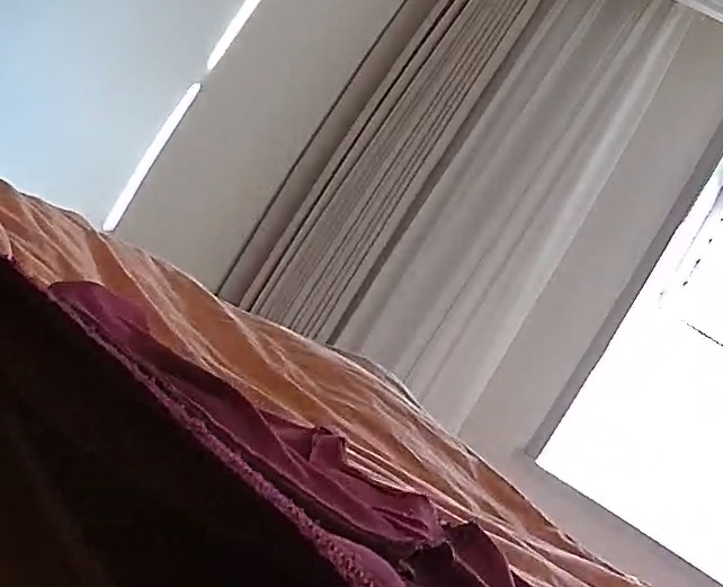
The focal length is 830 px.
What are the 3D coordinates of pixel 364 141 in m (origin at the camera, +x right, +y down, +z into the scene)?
(0.009, -0.618, 3.347)

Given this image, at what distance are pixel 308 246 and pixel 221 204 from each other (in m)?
0.399

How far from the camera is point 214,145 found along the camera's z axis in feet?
9.537

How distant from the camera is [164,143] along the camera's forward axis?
267.6 cm

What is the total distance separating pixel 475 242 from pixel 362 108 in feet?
2.503

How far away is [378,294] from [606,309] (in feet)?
2.828

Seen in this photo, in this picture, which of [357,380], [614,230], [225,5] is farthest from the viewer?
[614,230]

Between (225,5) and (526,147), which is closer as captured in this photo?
(225,5)

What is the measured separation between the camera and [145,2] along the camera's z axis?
2302mm

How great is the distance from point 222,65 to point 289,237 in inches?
32.93

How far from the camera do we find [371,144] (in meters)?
3.336

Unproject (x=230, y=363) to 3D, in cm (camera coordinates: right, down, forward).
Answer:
(-12.7, 6.6, 80.2)

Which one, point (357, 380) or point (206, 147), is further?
point (206, 147)

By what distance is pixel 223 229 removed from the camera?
10.493ft

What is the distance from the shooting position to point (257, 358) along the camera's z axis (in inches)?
33.52

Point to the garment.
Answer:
(116, 407)

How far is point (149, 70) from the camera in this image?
8.043 ft

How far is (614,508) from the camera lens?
2850 mm
